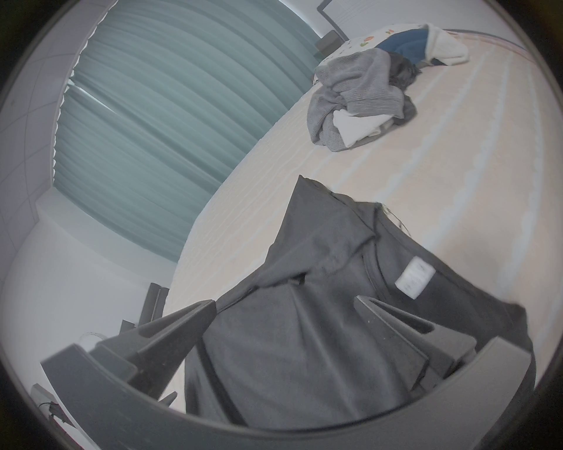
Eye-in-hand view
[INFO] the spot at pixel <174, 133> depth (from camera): 108.7 centimetres.
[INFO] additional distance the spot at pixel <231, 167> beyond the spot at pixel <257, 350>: 125.4 centimetres.
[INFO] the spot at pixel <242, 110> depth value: 110.0 centimetres.
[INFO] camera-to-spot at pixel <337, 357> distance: 10.5 centimetres.
